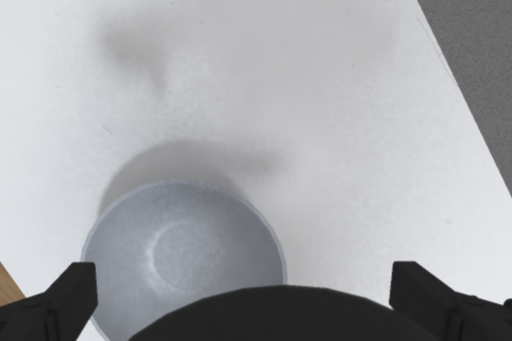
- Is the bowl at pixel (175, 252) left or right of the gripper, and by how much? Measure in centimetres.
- left 4.1cm
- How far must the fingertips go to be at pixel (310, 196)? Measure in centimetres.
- 15.7cm
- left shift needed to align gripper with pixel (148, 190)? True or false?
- true
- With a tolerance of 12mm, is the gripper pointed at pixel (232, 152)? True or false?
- false
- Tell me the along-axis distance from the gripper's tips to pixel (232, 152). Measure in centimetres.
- 14.5cm
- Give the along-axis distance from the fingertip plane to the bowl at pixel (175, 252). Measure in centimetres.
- 13.8cm
